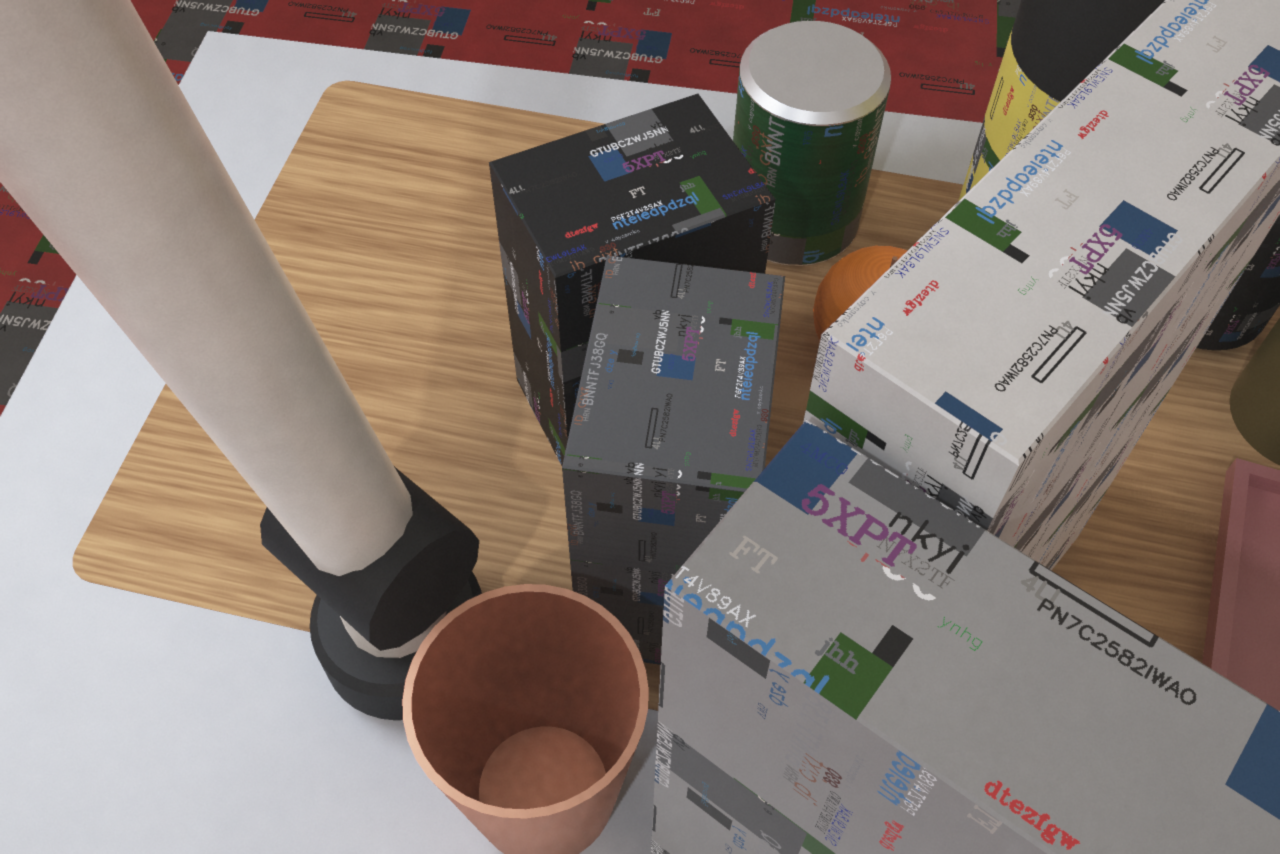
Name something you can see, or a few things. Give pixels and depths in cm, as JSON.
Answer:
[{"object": "box", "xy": [1069, 282], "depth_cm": 29.0}, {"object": "can", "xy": [811, 132], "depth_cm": 59.9}]

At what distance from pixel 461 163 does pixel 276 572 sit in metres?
0.272

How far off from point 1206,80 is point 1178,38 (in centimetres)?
1.7

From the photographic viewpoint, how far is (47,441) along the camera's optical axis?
0.620m

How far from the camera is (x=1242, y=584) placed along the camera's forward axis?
57.7cm

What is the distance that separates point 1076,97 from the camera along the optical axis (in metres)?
0.324

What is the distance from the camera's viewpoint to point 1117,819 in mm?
246

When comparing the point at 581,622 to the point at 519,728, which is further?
the point at 519,728

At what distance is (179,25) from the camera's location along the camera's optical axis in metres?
1.828

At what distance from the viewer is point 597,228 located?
0.492 meters

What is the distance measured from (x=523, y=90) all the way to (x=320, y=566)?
402 mm

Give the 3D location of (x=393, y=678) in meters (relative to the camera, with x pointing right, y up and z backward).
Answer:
(-0.101, -0.103, -0.516)

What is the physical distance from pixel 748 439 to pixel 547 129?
0.369 metres

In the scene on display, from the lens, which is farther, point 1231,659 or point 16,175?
point 1231,659

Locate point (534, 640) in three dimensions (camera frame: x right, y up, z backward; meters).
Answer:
(-0.041, -0.082, -0.483)

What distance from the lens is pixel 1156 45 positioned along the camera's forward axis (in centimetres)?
33.5

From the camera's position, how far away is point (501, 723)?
1.714 ft
